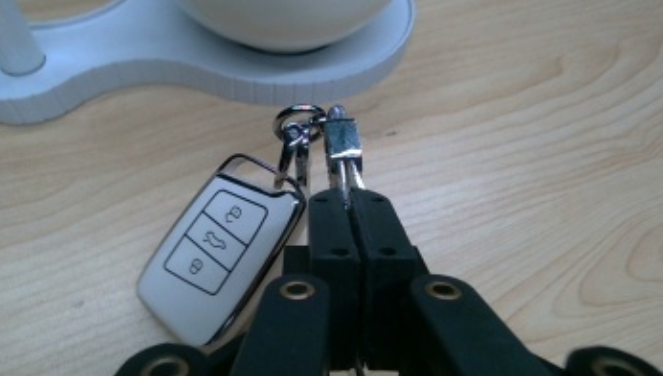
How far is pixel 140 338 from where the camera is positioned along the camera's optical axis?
144 mm

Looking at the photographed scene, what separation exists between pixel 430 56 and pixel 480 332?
0.738 ft

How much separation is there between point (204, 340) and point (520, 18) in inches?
11.41

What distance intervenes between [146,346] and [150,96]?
0.127 metres

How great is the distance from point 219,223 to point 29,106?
120 millimetres

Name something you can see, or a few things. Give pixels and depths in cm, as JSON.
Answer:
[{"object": "white car key", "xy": [219, 248], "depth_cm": 14.1}]

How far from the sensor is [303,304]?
68 mm

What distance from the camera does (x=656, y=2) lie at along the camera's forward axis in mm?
332

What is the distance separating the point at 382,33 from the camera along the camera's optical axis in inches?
9.62

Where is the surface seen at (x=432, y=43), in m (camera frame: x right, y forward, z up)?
(0.063, 0.267, 0.091)

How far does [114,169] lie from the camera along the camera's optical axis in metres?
0.183

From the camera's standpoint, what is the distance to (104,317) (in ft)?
0.481

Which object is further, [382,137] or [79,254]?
[382,137]

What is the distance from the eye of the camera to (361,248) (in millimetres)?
85

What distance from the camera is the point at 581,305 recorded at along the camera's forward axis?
0.177m

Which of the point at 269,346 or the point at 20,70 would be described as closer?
the point at 269,346

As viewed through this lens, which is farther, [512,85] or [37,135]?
[512,85]

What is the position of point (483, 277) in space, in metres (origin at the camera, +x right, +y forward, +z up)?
(0.064, 0.178, -0.038)
